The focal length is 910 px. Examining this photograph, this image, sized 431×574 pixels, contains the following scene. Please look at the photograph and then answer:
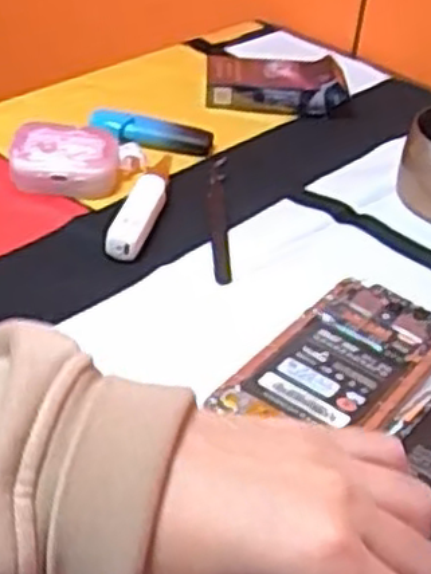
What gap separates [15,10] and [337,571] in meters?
1.653

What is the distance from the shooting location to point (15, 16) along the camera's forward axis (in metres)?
1.748

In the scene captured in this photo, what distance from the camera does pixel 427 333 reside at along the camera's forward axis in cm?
46.8

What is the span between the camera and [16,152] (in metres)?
0.564

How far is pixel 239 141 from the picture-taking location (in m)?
0.657

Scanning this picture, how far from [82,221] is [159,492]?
0.311 metres

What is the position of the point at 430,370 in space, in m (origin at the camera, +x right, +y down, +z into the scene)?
(0.107, 0.042, 0.449)

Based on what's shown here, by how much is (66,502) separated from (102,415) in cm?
2.8

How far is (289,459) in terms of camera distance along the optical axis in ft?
0.877

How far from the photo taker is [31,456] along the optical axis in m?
0.249

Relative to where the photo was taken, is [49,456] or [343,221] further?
[343,221]

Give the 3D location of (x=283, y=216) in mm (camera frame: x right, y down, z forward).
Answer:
(43, -43, 574)

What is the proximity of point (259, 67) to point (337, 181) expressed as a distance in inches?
5.43

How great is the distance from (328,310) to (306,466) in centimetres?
21.1

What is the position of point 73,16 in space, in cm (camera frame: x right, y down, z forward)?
(-26.5, -50.1, 175.4)

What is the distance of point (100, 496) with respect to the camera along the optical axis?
25.0 centimetres

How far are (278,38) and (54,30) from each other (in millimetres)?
1091

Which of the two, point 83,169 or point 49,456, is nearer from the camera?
point 49,456

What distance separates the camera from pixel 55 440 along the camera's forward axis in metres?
0.254

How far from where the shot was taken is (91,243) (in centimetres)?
53.0

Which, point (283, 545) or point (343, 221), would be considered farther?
point (343, 221)
